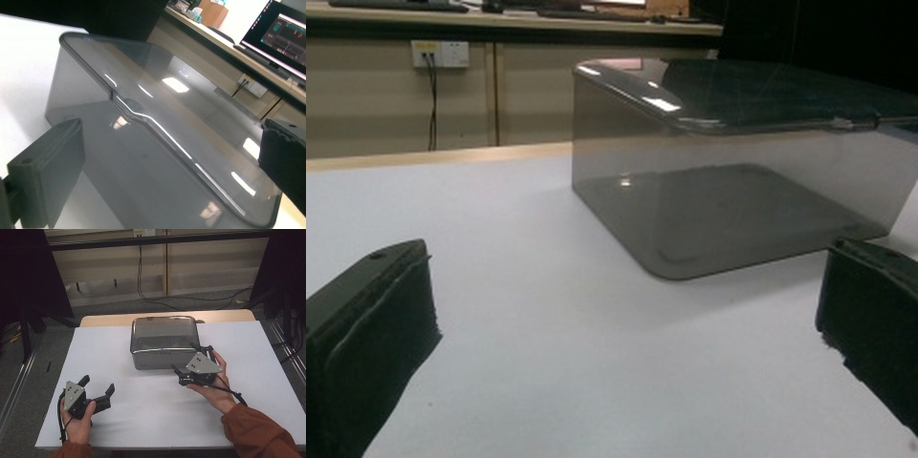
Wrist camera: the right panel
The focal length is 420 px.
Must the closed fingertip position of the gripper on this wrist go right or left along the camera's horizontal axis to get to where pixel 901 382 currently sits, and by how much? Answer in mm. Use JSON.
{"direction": "right", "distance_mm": 49}

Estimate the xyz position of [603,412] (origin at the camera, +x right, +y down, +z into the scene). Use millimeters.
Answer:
(-4, 76, 170)

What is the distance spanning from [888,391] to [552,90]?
156.0cm

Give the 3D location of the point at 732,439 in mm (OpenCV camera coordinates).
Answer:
(47, 84, 167)

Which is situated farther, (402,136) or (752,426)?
(402,136)

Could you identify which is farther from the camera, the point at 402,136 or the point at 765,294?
the point at 402,136

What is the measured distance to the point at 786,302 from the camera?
0.819 ft

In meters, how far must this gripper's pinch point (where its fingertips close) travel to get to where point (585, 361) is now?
0.097

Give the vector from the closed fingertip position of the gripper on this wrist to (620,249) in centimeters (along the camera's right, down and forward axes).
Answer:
(0.3, 0.7, 16.8)

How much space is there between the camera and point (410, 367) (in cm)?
7.7

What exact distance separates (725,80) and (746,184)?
0.090m

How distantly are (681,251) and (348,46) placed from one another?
51.94 inches

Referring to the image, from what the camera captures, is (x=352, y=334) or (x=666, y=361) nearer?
(x=352, y=334)

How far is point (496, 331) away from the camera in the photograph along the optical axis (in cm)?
20.1

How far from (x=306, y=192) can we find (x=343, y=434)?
32.0cm

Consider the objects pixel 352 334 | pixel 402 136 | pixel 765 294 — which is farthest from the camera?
pixel 402 136

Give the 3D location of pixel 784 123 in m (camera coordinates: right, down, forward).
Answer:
(0.091, -0.056, 0.226)

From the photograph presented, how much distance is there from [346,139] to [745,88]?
1.363m

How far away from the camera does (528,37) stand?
3.430ft

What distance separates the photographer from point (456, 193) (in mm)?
327

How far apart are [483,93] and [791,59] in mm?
1027

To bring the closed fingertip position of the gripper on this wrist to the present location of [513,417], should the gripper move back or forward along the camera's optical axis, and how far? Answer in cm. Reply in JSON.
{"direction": "forward", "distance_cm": 4.9}

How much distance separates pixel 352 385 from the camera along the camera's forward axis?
61mm

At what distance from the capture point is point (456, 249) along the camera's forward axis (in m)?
0.259

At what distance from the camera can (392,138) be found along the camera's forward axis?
1310mm

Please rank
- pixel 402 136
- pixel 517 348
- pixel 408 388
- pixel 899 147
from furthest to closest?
pixel 402 136 → pixel 899 147 → pixel 517 348 → pixel 408 388

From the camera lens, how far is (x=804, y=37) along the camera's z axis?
1.325 metres
